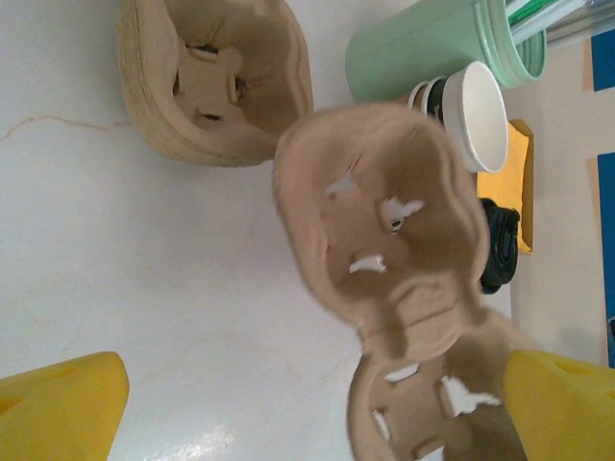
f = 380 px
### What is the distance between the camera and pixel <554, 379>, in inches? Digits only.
3

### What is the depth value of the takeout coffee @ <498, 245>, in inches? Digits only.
13

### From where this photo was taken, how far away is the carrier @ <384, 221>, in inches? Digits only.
8

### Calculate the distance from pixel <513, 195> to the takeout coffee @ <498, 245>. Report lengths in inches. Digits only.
12

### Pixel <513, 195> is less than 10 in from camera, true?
nope

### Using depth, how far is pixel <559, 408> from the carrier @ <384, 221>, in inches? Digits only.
6

